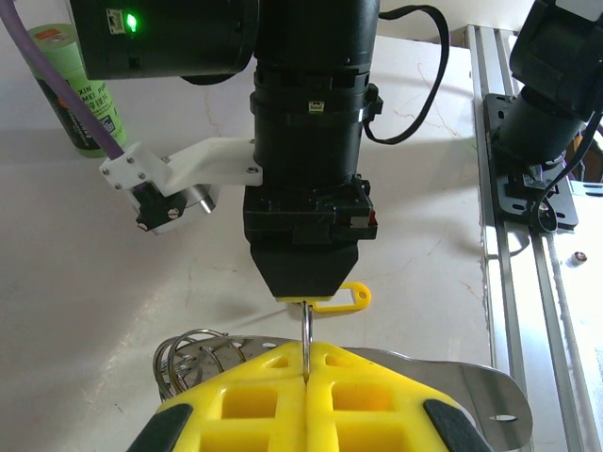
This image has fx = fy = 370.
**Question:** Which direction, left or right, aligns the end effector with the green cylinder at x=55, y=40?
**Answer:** Easy: left.

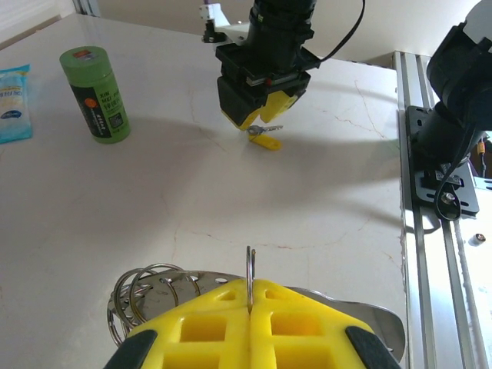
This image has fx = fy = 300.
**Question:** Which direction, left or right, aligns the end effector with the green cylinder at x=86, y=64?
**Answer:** Easy: left.

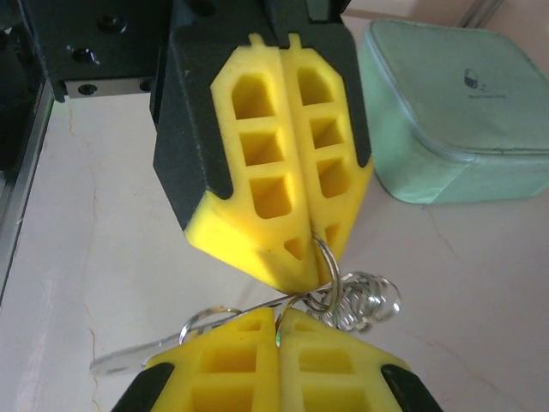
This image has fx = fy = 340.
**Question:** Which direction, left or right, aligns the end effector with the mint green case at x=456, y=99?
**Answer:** Easy: right.

